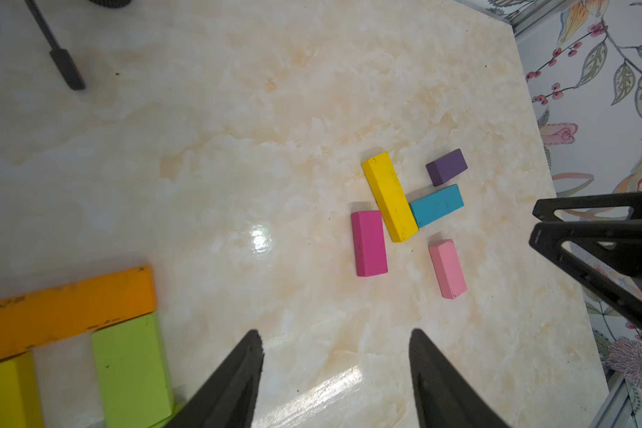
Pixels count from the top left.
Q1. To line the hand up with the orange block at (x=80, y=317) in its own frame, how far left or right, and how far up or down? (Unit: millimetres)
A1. left by 148 millimetres and down by 26 millimetres

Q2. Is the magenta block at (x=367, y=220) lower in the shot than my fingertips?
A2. no

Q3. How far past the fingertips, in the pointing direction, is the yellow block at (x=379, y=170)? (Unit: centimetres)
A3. 18.7 centimetres

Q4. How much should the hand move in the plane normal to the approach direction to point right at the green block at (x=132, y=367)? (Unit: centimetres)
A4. left by 12.3 centimetres and down by 5.6 centimetres

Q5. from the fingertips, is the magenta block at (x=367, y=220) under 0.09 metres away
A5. no

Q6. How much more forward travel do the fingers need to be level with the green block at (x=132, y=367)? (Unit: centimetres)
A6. 2.5 centimetres

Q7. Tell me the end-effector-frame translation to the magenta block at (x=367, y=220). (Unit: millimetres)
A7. right by 30 millimetres, down by 30 millimetres and forward by 147 millimetres

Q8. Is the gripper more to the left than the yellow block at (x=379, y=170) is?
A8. yes

